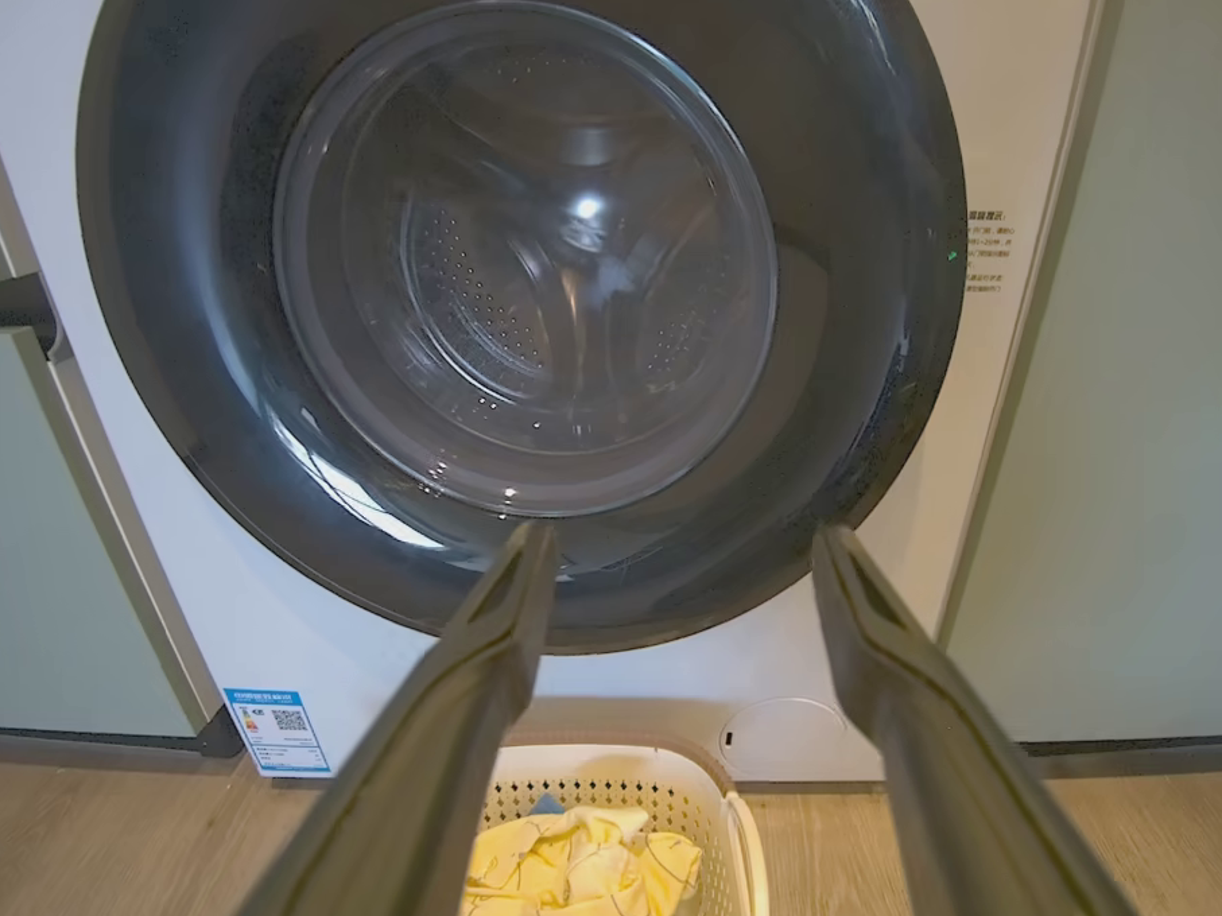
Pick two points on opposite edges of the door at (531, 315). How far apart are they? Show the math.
Actual size ≈ 47.9 cm
Edges: (103, 315), (959, 315)
Apparent size = 959 − 103 = 856 px
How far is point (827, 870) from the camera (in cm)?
56.7
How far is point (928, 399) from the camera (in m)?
0.370
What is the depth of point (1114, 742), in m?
0.609
